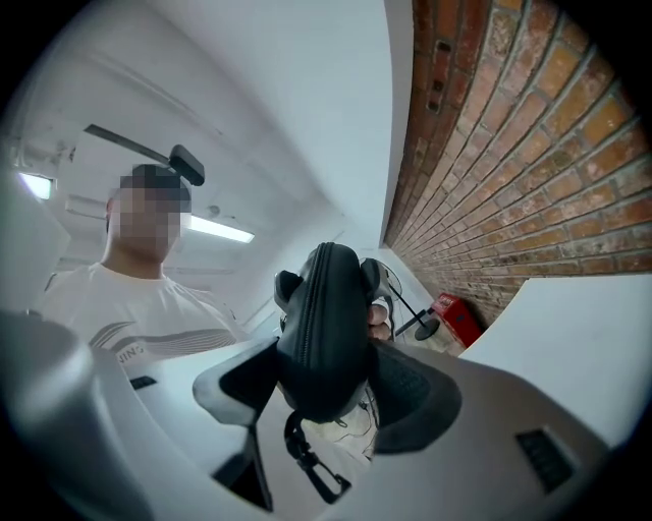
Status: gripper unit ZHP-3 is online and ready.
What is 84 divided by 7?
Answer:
84 divided by 7 is 12.
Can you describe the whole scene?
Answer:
A dark zippered case is held between two black gripper fingers in the middle of a wide fisheye view. A person in a white T-shirt, with their face pixelated, is on the left under a white ceiling with bright lights. A brick wall fills the upper right, with a red object near its base.
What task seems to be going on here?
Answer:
Gripping a dark zippered case
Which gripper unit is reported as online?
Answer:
The unit reported as online is ZHP-3.
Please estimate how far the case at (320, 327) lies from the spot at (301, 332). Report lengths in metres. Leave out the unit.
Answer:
0.011
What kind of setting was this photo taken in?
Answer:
It was taken indoors, in a room with a white ceiling and a brick wall.
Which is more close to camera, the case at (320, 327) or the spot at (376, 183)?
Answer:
case at (320, 327)
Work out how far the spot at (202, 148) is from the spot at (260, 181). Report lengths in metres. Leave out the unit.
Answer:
0.980
